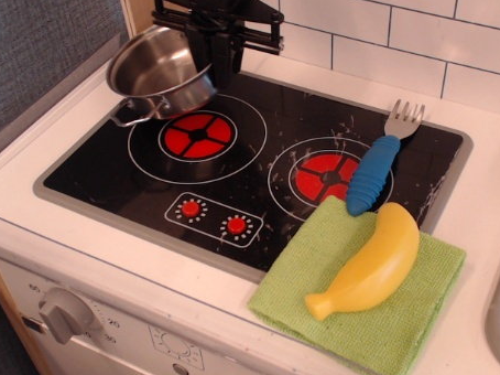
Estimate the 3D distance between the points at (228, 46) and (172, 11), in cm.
5.6
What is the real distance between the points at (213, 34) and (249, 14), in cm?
3.8
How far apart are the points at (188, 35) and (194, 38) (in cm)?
0.4
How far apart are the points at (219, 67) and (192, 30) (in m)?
0.03
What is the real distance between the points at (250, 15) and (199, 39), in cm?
4.5
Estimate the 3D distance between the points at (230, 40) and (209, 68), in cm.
4.6
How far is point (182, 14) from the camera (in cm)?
49.3
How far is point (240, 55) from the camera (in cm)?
51.0
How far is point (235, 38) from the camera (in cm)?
47.5
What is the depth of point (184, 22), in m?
0.48
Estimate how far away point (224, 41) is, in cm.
47.5
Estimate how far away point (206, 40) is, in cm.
49.2
